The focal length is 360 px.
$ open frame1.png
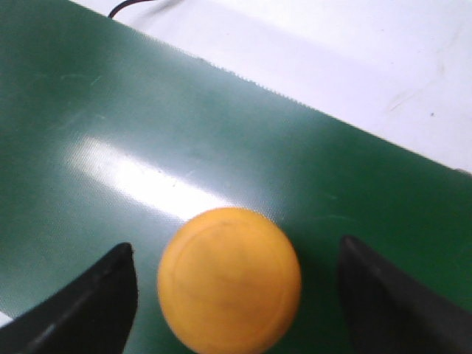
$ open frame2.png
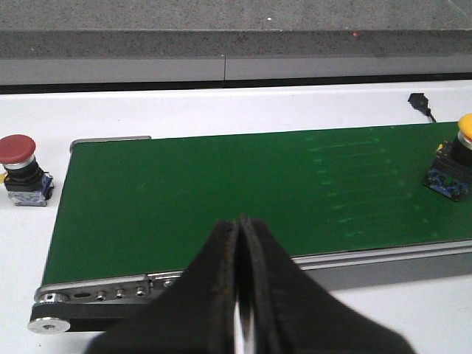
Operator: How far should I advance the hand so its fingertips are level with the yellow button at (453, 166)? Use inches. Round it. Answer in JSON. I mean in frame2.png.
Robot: {"estimate_in": 8}
